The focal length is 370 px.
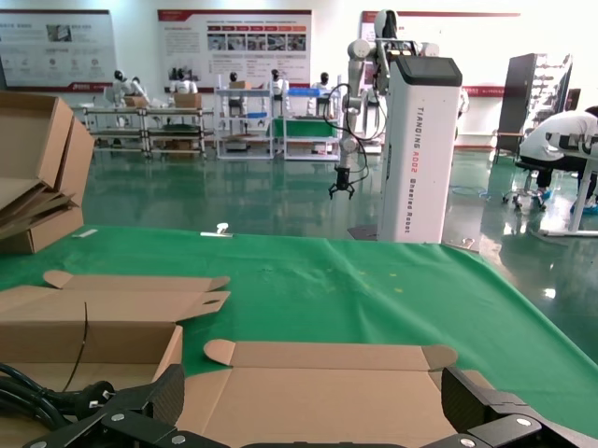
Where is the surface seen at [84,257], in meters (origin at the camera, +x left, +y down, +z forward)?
(0.424, 0.062, 0.712)

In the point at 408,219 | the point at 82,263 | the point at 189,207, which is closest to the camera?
the point at 82,263

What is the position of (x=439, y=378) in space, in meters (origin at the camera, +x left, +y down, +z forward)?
(-0.158, 0.175, 0.415)

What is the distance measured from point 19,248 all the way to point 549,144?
10.741ft

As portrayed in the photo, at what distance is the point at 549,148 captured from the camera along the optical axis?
279.3 centimetres

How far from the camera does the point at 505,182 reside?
4557 mm

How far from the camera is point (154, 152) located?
20.253 ft

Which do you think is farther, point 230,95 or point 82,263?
point 230,95

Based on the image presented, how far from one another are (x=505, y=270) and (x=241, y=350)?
91.34 inches

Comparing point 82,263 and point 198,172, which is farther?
point 198,172

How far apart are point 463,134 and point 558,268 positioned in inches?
152.69

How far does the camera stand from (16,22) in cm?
568.3

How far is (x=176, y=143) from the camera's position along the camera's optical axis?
602.8 centimetres

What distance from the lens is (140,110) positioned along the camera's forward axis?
5.684 meters

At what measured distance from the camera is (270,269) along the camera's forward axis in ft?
2.250

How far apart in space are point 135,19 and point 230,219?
4.555 meters

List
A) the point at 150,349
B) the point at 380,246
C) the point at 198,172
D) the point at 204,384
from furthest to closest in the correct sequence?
the point at 198,172 → the point at 380,246 → the point at 150,349 → the point at 204,384

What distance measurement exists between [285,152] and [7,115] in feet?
16.372

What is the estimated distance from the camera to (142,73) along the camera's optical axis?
236.66 inches

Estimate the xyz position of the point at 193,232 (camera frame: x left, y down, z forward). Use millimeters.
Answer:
(249, 17, 851)

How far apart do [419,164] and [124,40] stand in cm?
606.2

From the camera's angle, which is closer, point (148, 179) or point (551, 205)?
point (551, 205)

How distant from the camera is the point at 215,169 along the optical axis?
16.982 ft
